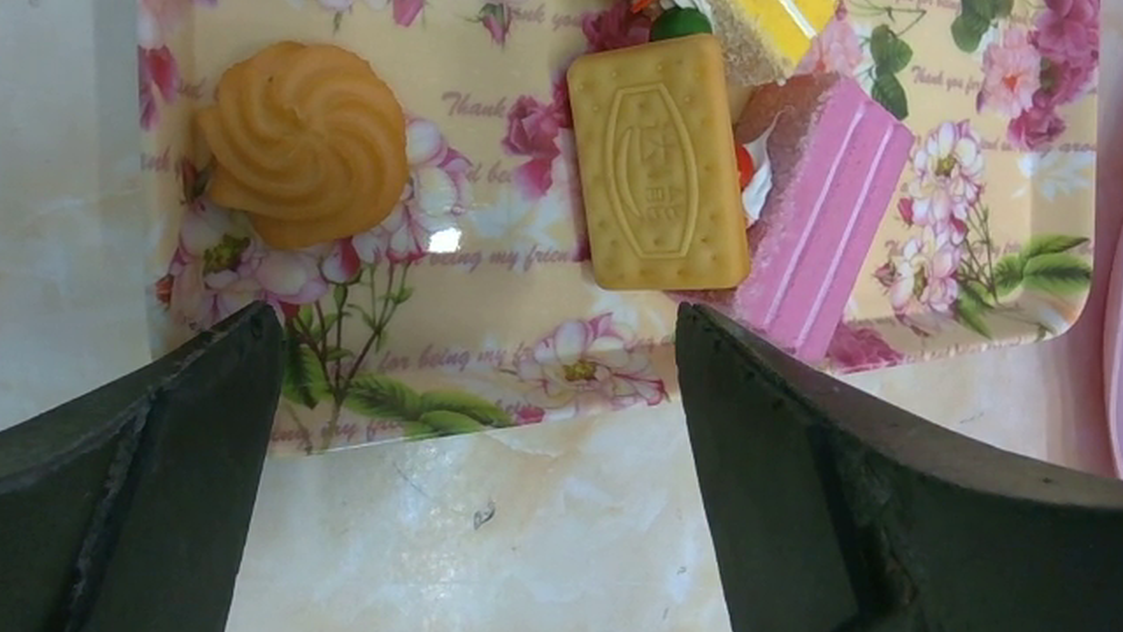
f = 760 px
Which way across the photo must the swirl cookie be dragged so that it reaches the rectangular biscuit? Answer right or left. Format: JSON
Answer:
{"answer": "right"}
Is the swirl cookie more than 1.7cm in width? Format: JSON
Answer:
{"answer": true}
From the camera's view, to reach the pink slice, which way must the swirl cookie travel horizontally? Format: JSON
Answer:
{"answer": "right"}
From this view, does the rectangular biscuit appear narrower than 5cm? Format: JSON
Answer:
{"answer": true}
